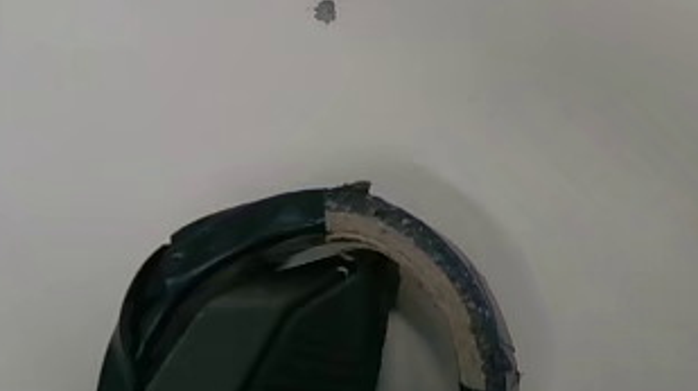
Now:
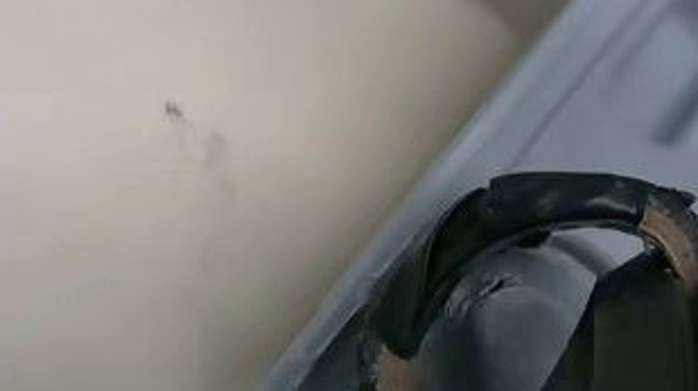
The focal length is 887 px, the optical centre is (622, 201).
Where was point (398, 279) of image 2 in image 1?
on the gripper
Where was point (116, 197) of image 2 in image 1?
out of view
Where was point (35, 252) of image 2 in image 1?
out of view
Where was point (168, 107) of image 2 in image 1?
out of view
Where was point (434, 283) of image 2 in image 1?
on the gripper
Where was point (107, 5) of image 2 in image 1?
out of view
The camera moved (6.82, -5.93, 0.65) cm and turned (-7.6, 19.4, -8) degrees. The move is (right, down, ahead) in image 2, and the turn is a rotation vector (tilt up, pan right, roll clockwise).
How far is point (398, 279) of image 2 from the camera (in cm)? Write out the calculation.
Same point in image 1: it moves with the camera, so can't triangulate
Depth ≈ 9.0 cm
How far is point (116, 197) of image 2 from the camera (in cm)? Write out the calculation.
Same point in image 1: out of view, so can't triangulate
Depth ≈ 11.1 cm
